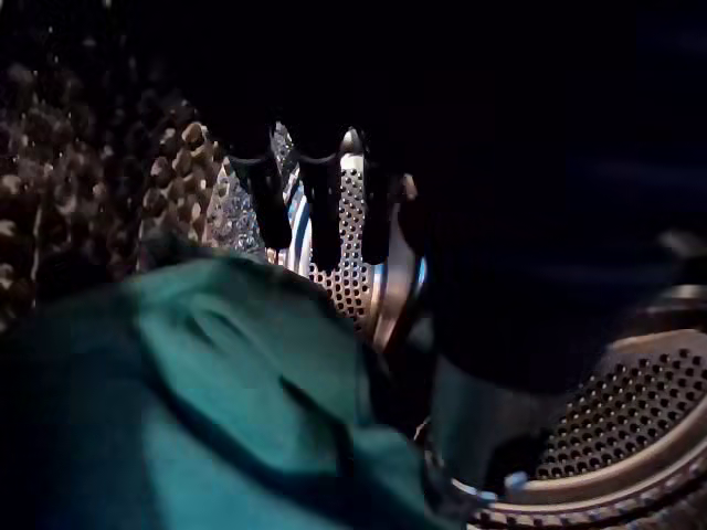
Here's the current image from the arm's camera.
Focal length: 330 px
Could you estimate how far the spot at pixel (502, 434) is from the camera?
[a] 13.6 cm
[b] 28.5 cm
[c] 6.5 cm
c
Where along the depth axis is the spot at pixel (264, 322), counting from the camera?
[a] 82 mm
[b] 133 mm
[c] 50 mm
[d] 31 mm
b
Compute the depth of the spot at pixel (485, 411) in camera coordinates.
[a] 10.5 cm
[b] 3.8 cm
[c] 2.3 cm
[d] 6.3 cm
d
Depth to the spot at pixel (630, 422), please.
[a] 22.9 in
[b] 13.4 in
b
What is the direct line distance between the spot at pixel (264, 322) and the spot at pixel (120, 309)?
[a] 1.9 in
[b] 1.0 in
a
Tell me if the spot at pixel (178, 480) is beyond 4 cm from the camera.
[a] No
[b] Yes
b
